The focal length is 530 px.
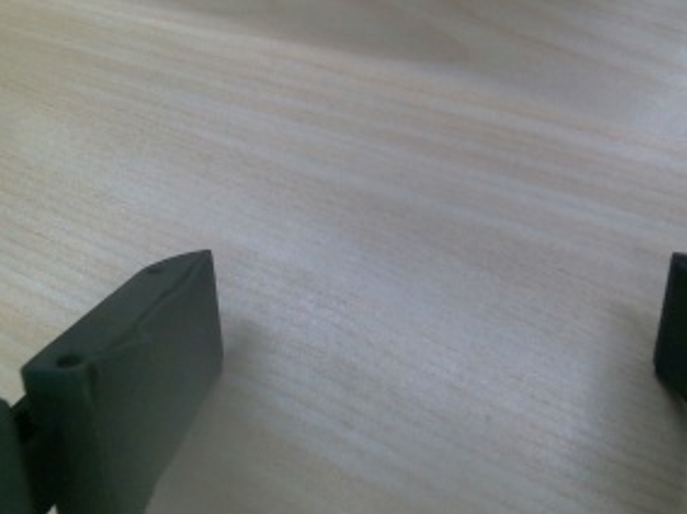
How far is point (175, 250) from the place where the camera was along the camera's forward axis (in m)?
0.123

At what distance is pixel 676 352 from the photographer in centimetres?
8.3

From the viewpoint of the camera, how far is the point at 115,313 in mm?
71

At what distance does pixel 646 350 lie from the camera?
4.09 inches

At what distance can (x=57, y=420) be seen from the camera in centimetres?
6.0

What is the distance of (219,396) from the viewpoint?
0.107 m
